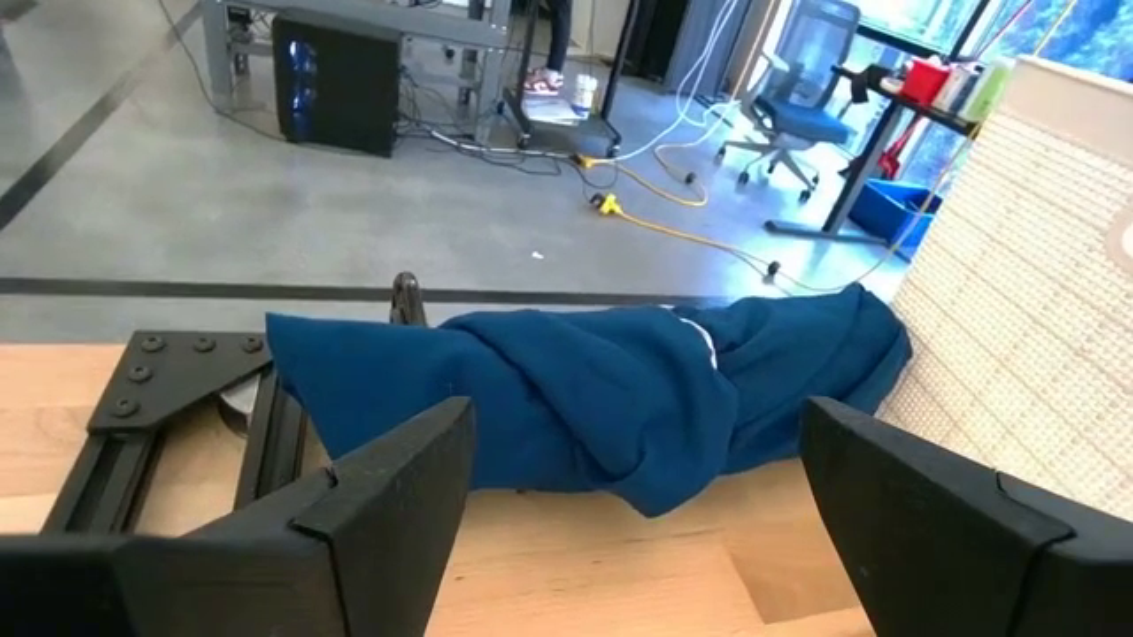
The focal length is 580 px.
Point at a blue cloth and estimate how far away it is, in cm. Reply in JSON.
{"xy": [611, 414], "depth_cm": 23.3}
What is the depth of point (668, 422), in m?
0.239
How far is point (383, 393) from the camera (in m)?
0.215
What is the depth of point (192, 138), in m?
2.184
